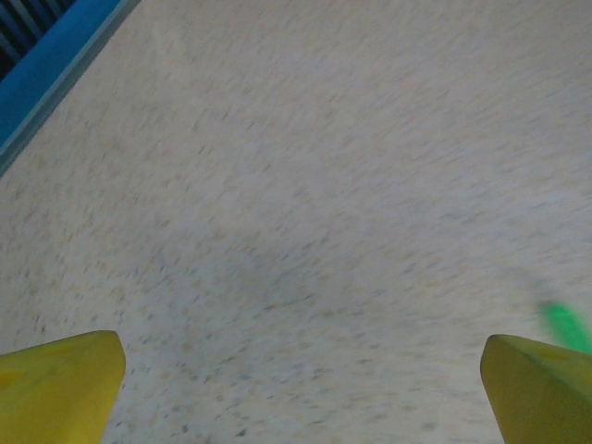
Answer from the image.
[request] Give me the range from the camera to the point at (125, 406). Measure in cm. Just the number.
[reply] 18.1
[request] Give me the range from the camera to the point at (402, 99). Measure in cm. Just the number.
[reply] 28.9
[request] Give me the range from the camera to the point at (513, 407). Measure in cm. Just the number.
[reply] 8.0
